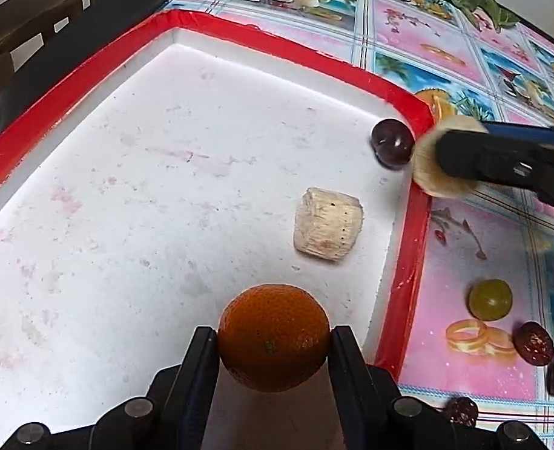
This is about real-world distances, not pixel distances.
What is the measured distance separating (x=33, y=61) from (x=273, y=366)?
28.3cm

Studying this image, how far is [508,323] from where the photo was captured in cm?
18.6

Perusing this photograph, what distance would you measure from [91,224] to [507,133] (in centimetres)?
19.8

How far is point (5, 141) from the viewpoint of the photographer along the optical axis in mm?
148

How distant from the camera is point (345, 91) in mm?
244

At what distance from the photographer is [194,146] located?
20.1cm

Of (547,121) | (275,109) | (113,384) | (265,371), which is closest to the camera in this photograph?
(265,371)

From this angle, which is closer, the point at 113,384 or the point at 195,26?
the point at 113,384

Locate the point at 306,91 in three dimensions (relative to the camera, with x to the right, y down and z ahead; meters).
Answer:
(0.020, -0.094, 0.248)

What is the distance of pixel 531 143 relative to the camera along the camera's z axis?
4.09 inches

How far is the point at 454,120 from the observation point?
0.149 metres

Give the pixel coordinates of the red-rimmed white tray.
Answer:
(49, 231)

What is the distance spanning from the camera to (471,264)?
0.203 meters

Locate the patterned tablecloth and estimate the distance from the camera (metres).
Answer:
[473, 44], 0.388 metres

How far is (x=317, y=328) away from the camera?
11.0cm

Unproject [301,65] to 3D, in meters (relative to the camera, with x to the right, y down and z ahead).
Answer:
(0.017, -0.111, 0.242)

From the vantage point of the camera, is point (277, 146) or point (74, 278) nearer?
point (74, 278)

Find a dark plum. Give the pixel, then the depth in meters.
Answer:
(392,142), 0.210 meters

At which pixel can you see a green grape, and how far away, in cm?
[489,299], 17.3 cm

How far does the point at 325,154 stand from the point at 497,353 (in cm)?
15.4

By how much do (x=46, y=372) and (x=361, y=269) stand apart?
153 mm
